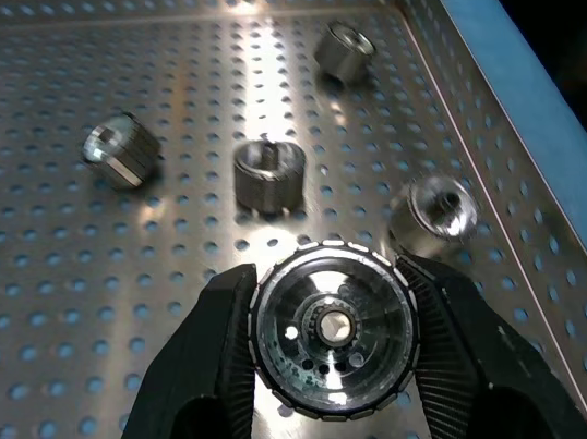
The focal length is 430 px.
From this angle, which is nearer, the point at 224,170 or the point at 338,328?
the point at 338,328

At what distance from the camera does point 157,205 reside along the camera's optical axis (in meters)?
0.207

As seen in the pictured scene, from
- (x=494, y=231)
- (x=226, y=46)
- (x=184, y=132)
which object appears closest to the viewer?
(x=494, y=231)

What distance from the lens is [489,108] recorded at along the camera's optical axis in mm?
228

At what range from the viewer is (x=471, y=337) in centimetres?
7.0

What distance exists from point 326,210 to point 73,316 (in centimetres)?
12.1

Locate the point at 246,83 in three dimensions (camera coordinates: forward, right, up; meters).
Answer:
(0.255, -0.028, 0.082)

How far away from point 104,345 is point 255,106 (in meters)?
0.148

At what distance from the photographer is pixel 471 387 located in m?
0.065

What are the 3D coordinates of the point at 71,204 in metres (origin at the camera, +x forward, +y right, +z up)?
(0.208, -0.110, 0.007)

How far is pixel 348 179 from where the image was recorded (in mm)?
216

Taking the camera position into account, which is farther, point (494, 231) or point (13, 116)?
point (13, 116)

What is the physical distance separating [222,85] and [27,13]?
6.50 inches

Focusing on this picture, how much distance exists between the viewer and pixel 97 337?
172 mm

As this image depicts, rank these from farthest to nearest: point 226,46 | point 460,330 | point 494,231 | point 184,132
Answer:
1. point 226,46
2. point 184,132
3. point 494,231
4. point 460,330

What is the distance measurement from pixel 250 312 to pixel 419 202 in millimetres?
119

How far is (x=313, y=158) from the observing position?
0.222m

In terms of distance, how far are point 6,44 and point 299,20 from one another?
0.652 feet

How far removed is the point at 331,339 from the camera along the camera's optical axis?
0.086m

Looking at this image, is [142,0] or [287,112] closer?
[287,112]

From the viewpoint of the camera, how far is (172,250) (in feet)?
0.635

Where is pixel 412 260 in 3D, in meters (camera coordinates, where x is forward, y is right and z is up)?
(0.099, 0.028, -0.010)

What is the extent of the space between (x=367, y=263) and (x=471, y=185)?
5.79 inches
